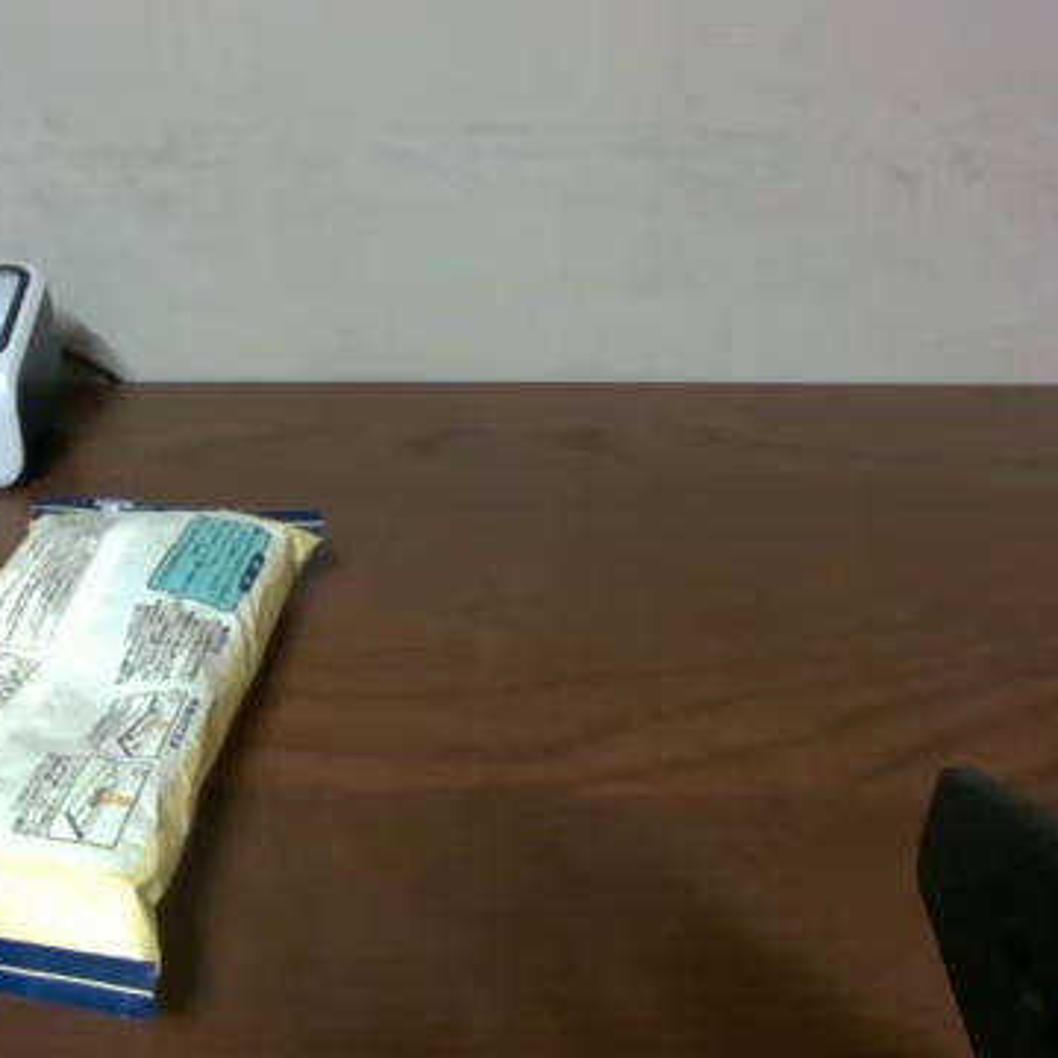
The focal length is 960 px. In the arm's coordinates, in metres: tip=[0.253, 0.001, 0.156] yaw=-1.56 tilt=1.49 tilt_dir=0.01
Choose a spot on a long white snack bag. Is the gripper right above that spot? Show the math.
Long white snack bag: at (51, 724)
Going straight down, the gripper lands: below the image
Offset right in the image ≈ -0.113 m
Offset up in the image ≈ 0.158 m
Image right, in the arm's axes = (cos(yaw), sin(yaw)) = (cos(-1.56), sin(-1.56)) = (0.011, -1.000)
Image up, in the arm's axes = (-sin(yaw), cos(yaw)) = (1.000, 0.011)
Move = offset right * image right + offset up * image up = -0.113 * (0.011, -1.000) + 0.158 * (1.000, 0.011) = (0.157, 0.115) m
Target = tip + move = (0.253, 0.001) + (0.157, 0.115) = (0.410, 0.116) m
Length of the move = sqrt(0.157^2 + 0.115^2) = 0.195 m
Lined up (within 0.02 m)? 0.195 >= 0.02, so no
